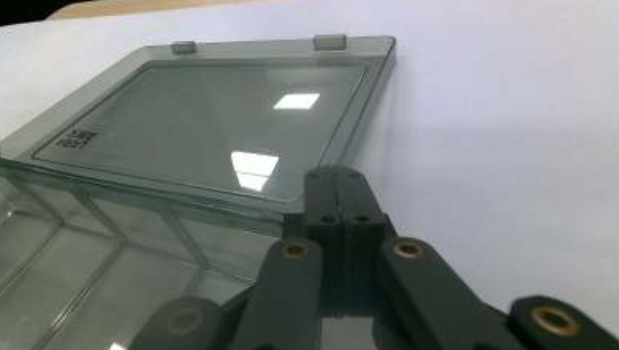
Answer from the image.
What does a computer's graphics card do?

It renders the images that are shown on the screen.

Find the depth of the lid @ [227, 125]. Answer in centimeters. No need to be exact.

19

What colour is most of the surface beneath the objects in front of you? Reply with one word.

White

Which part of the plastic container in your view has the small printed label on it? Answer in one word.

Lid

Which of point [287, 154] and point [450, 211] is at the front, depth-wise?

point [450, 211]

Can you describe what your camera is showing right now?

A clear grey plastic box with compartments lies open on a white surface, with my dark gripper closed in front of it.

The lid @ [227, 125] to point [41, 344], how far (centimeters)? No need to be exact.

13

